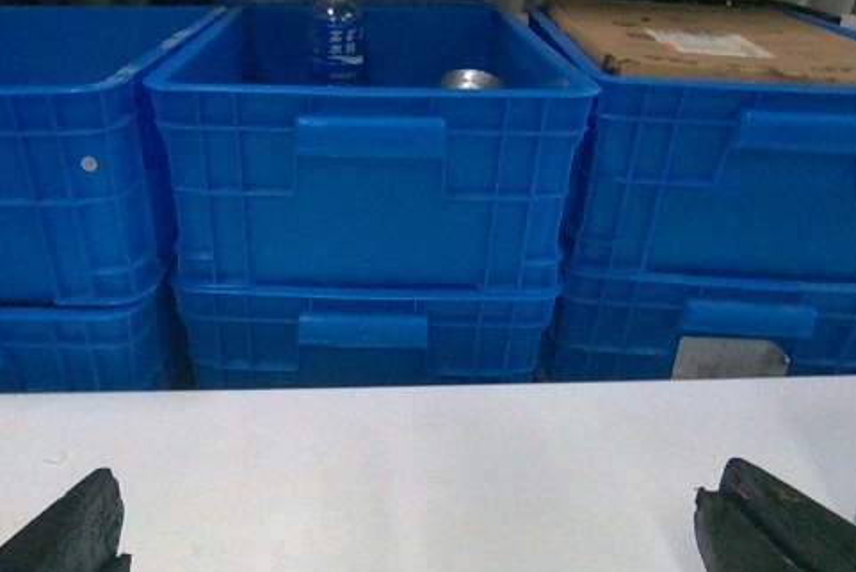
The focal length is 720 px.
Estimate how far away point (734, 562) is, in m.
0.098
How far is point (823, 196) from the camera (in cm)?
55.1
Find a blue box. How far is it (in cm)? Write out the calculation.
Location: (390, 182)
Edges: (167, 142), (574, 148)
Size in the image = sqrt((574 - 167)**2 + (148 - 142)**2) = 407 px
True size ~ 28.7 cm
Depth = focal length * true size / size in the image = 720 * 28.7 / 407 = 50.8 cm
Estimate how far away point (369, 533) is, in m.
0.419
